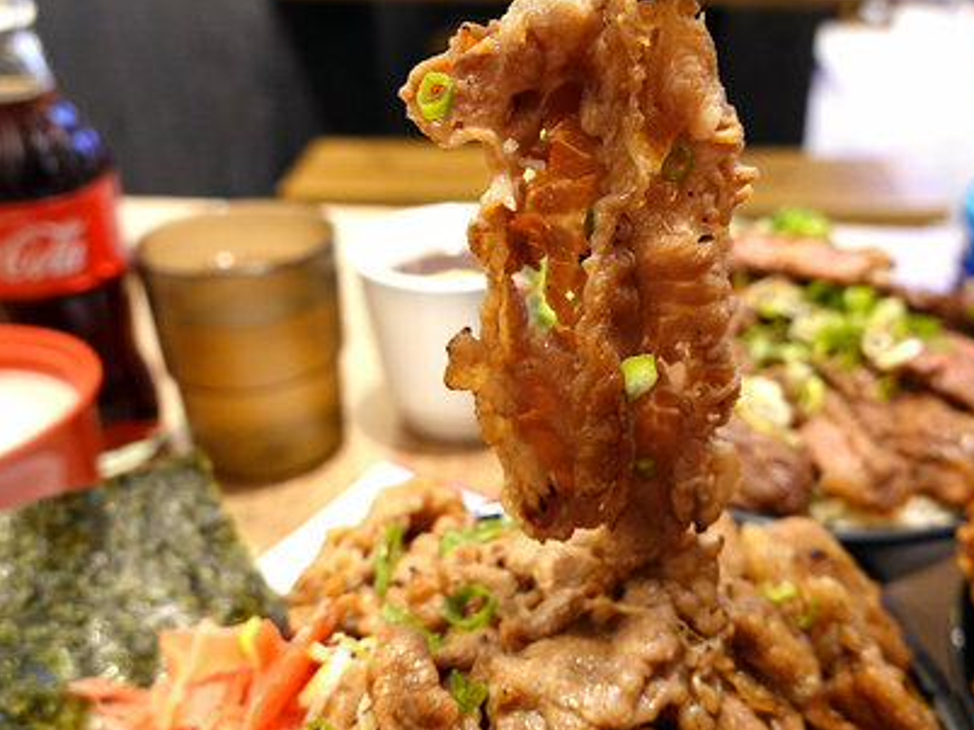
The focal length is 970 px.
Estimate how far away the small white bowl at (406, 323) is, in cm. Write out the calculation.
Edges: (409, 207), (442, 444)
Physical span ~ 10.2 cm
Span in pixels = sqrt((442 - 409)**2 + (444 - 207)**2) = 239 px
Depth = focal length * physical span / span in pixels = 970 * 10.2 / 239 = 41.4 cm
